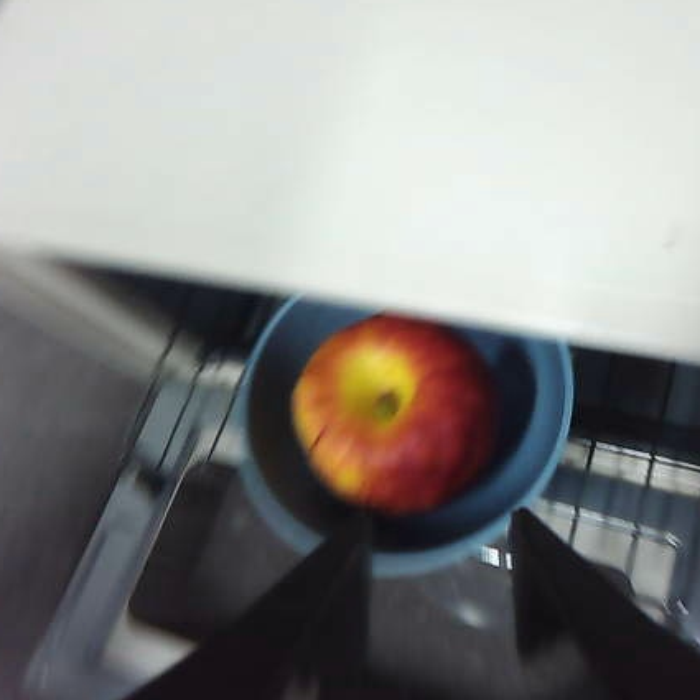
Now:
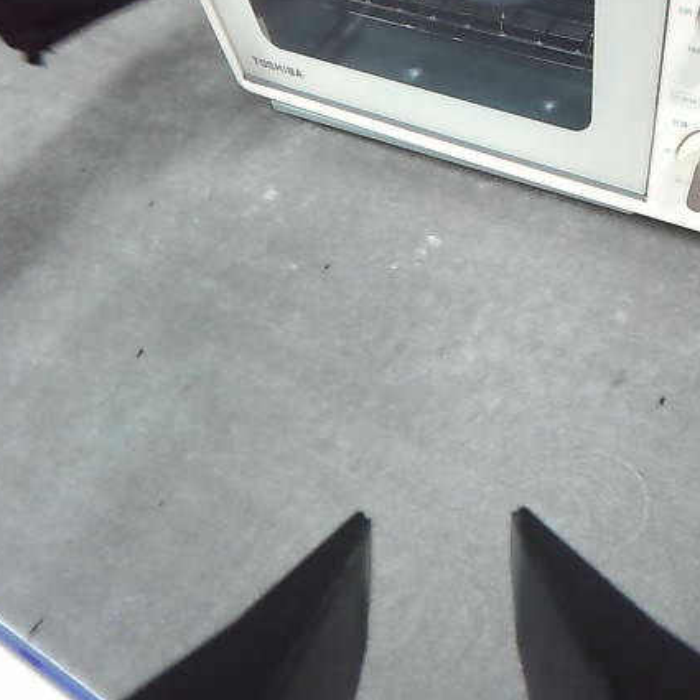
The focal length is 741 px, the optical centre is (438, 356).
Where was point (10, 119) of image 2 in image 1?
out of view
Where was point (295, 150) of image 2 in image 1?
hidden
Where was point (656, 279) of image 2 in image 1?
out of view
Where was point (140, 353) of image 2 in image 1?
out of view
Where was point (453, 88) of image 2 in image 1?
hidden
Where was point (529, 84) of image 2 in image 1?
hidden
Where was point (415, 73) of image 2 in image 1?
hidden
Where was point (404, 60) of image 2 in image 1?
hidden
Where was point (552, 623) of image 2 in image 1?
on the gripper
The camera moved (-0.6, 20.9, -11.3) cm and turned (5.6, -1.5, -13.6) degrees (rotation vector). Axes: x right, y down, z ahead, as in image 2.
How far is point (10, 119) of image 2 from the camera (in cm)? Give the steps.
In image 1: out of view, so can't triangulate
Depth ≈ 58.7 cm
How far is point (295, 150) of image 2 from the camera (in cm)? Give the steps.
In image 1: hidden, so can't triangulate
Depth ≈ 52.0 cm
